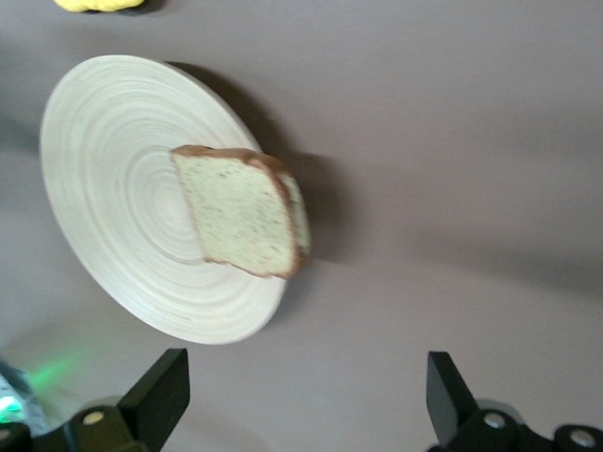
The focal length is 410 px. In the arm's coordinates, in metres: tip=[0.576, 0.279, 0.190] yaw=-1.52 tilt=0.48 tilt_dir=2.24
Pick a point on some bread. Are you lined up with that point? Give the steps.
Bread: pixel (243, 194)
Where the gripper would land: (414, 201)
Offset right in the image ≈ -0.126 m
Offset up in the image ≈ 0.008 m
Image right, in the arm's axes = (cos(yaw), sin(yaw)) = (cos(-1.52), sin(-1.52)) = (0.051, -0.999)
Image up, in the arm's axes = (-sin(yaw), cos(yaw)) = (0.999, 0.051)
Move = offset right · image right + offset up · image up = -0.126 · (0.051, -0.999) + 0.008 · (0.999, 0.051) = (0.002, 0.126) m
Goal = tip + move = (0.576, 0.279) + (0.002, 0.126) = (0.578, 0.405) m
Distance to move = √(0.002² + 0.126²) = 0.126 m
Lined up (within 0.02 m)? 0.126 ≥ 0.02, so no
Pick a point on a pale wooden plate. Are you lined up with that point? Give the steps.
Pale wooden plate: pixel (117, 113)
Where the gripper would land: (414, 201)
Offset right in the image ≈ -0.282 m
Offset up in the image ≈ 0.061 m
Image right, in the arm's axes = (cos(yaw), sin(yaw)) = (cos(-1.52), sin(-1.52)) = (0.051, -0.999)
Image up, in the arm's axes = (-sin(yaw), cos(yaw)) = (0.999, 0.051)
Move = offset right · image right + offset up · image up = -0.282 · (0.051, -0.999) + 0.061 · (0.999, 0.051) = (0.047, 0.285) m
Goal = tip + move = (0.576, 0.279) + (0.047, 0.285) = (0.623, 0.564) m
Distance to move = √(0.047² + 0.285²) = 0.289 m
Lined up (within 0.02 m)? 0.289 ≥ 0.02, so no
